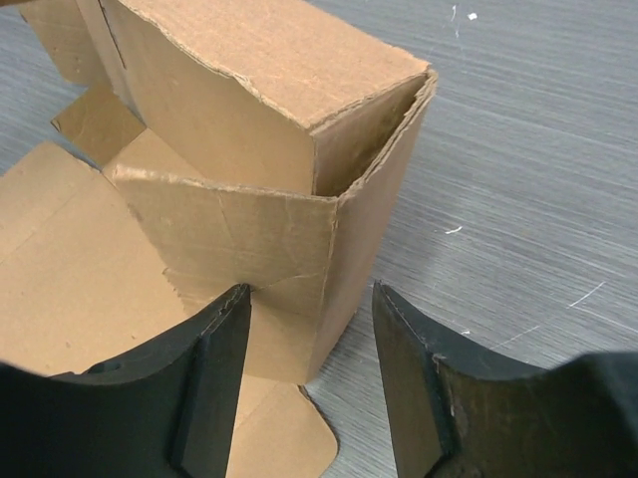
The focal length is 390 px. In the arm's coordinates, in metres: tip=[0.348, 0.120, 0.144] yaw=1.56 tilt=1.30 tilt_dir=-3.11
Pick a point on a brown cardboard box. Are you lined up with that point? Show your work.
Brown cardboard box: pixel (302, 248)
Spot straight below the gripper: (307, 290)
Offset right in the picture ≈ 0.003 m
Offset up in the picture ≈ 0.004 m
Picture right, in the arm's axes = (cos(yaw), sin(yaw)) = (cos(1.56), sin(1.56)) = (0.011, 1.000)
Picture up, in the arm's axes = (-sin(yaw), cos(yaw)) = (-1.000, 0.011)
Move = offset right × picture right + offset up × picture up = 0.003 × (0.011, 1.000) + 0.004 × (-1.000, 0.011) = (-0.004, 0.003) m
Goal = tip + move = (0.348, 0.120) + (-0.004, 0.003) = (0.344, 0.123) m
Distance to move = √((-0.004)² + 0.003²) = 0.005 m
Lined up (within 0.02 m)? 0.005 < 0.02, so yes
